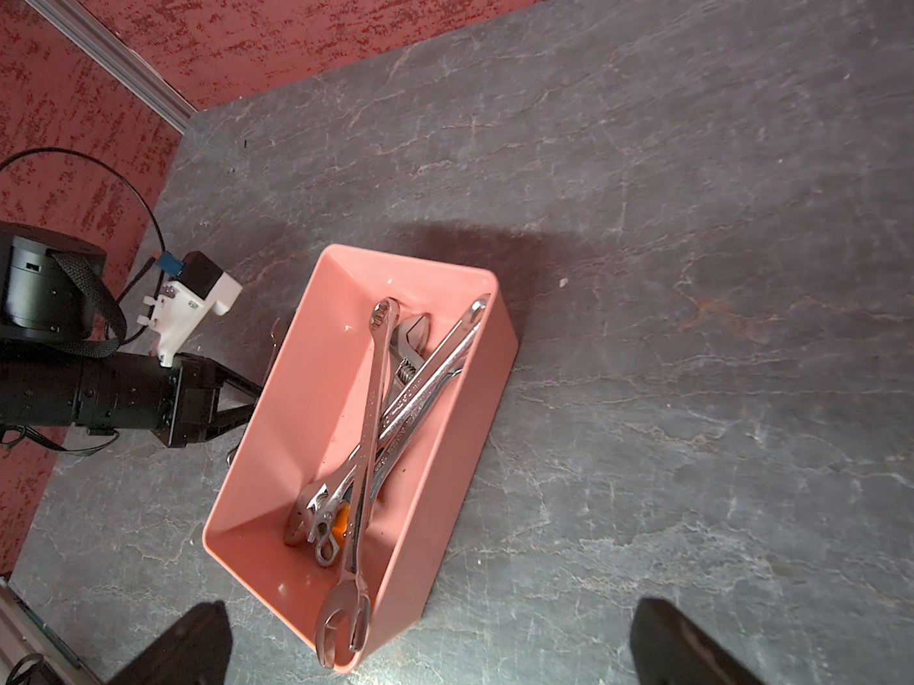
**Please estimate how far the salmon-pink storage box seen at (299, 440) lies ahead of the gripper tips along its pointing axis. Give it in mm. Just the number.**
245

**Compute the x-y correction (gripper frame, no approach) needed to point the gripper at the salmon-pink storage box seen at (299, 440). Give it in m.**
0.107 left, then 0.118 down

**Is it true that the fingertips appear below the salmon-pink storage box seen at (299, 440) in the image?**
yes

